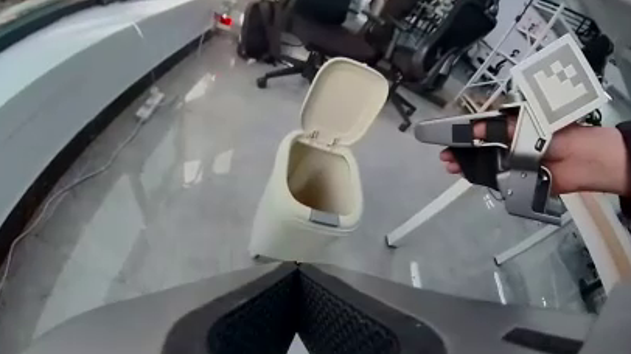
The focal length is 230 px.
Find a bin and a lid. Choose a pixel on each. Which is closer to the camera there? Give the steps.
Bin: at (313, 194), depth ≈ 77.8 cm
Lid: at (347, 95), depth ≈ 57.1 cm
Compare the depths: 57.1 < 77.8
Closer: lid
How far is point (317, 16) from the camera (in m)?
1.42
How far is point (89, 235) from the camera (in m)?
0.58
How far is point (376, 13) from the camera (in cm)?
168.1
